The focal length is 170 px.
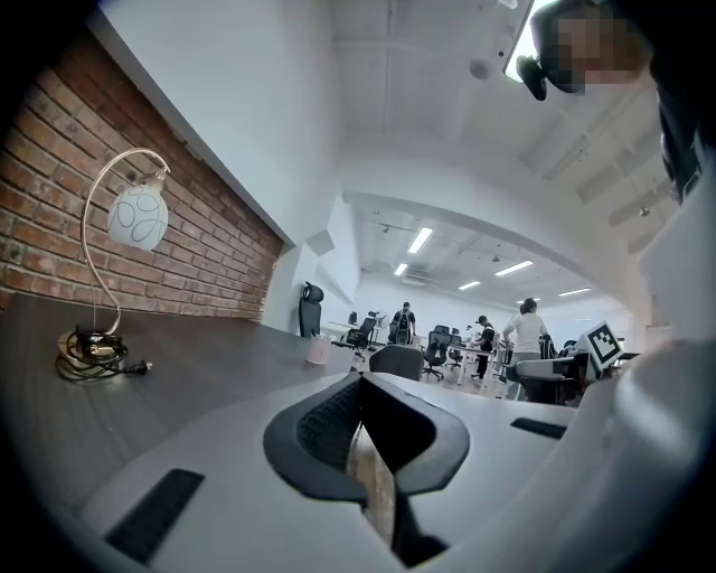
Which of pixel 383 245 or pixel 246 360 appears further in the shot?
pixel 383 245

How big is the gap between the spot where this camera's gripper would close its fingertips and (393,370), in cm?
127.9

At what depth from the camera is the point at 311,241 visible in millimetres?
1473

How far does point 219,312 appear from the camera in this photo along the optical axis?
0.832 metres

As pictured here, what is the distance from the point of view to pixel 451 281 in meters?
5.055

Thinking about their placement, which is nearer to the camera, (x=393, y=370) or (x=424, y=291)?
(x=393, y=370)

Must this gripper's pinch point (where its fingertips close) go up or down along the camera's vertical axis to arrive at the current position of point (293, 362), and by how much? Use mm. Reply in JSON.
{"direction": "down", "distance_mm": 236}

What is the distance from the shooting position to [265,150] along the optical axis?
0.720 m

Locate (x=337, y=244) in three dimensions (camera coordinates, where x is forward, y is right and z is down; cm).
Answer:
(183.7, -23.7, -45.3)

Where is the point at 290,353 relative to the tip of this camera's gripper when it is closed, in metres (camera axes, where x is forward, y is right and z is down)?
(0.563, -0.303, 0.241)

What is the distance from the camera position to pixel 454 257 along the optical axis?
14.602 feet

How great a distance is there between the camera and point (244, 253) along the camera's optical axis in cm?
96.8

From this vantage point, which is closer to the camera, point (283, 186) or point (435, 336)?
point (283, 186)

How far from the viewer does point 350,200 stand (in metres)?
1.772

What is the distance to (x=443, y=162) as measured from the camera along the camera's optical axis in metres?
1.649

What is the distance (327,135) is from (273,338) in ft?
6.117

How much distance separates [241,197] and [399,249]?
175.17 inches

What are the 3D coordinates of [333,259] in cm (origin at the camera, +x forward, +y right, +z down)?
(266.1, -39.4, -41.9)

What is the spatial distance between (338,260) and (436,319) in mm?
3598

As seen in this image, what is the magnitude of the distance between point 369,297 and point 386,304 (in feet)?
1.825

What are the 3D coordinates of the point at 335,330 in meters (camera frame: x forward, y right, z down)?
(1.979, -0.283, 0.549)

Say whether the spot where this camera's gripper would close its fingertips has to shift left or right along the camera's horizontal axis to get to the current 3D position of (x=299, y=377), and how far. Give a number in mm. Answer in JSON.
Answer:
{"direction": "left", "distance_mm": 190}

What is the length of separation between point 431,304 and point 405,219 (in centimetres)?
273.8

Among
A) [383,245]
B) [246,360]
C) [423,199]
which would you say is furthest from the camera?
[383,245]

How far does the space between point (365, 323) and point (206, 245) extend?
3.538 metres

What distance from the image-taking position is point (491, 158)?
1633mm

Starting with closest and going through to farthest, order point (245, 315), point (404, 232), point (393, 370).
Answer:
1. point (245, 315)
2. point (393, 370)
3. point (404, 232)
